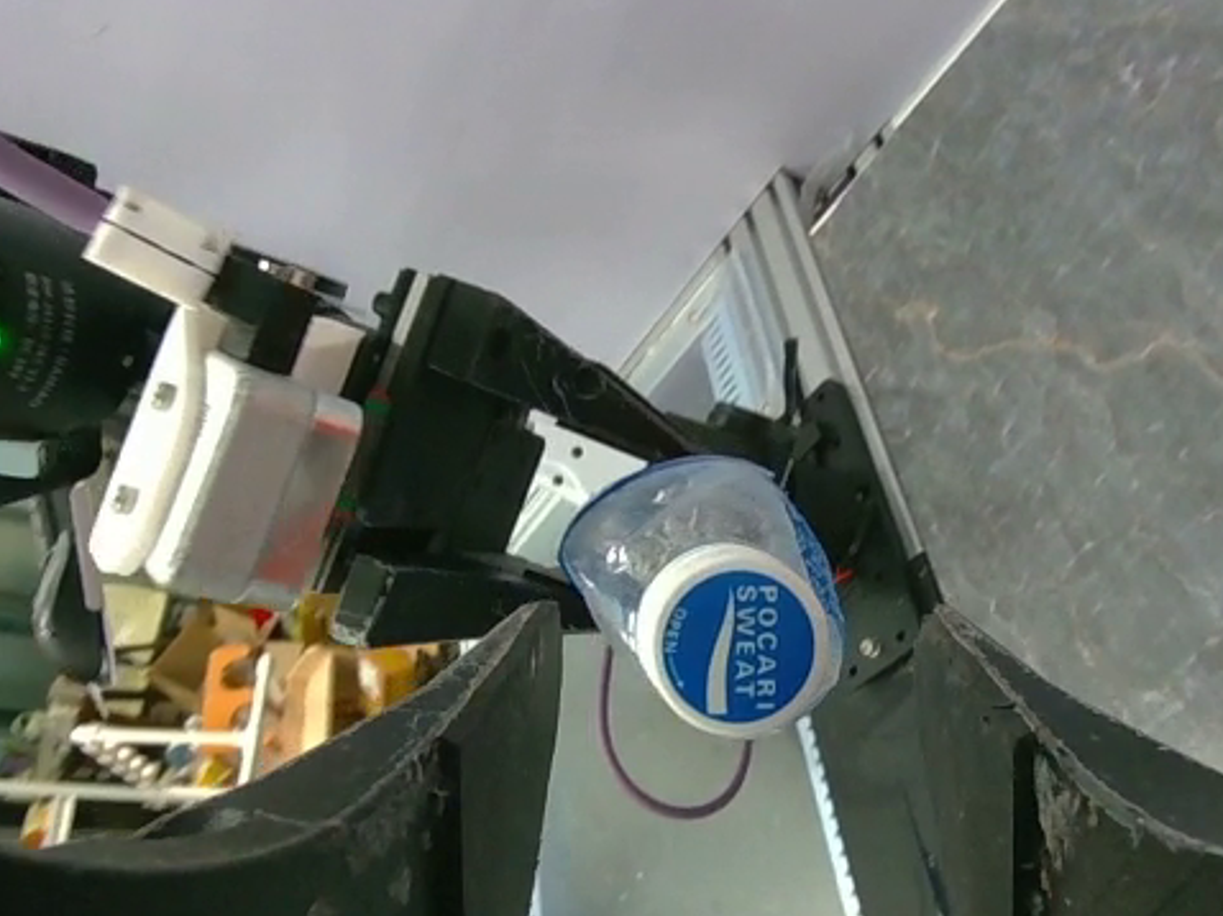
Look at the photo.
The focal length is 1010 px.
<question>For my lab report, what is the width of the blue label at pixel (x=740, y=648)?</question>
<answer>24mm.</answer>
